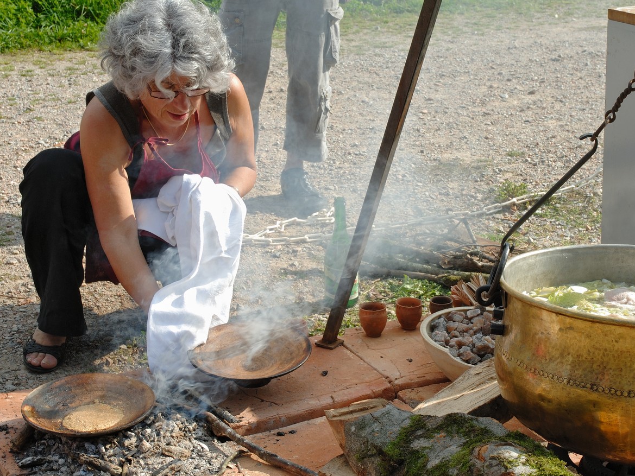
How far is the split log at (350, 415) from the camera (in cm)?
237.3
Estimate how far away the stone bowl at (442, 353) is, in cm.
308.4
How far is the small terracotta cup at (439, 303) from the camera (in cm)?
371.1
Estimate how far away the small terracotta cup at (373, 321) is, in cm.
354.3
